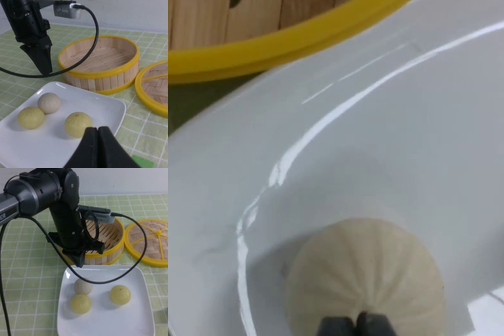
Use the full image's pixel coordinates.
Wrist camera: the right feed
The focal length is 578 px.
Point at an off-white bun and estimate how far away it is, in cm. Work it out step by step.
Location: (363, 270)
Endpoints: (284, 281), (444, 295)
Size in pixels = √((444 − 284)² + (295 − 281)²) = 161 px
True size ≈ 5.0 cm
Depth = focal length × true size / size in pixels = 578 × 5.0 / 161 = 18.0 cm
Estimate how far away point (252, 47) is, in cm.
12.2
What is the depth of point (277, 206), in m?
0.194
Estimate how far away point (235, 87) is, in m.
0.186
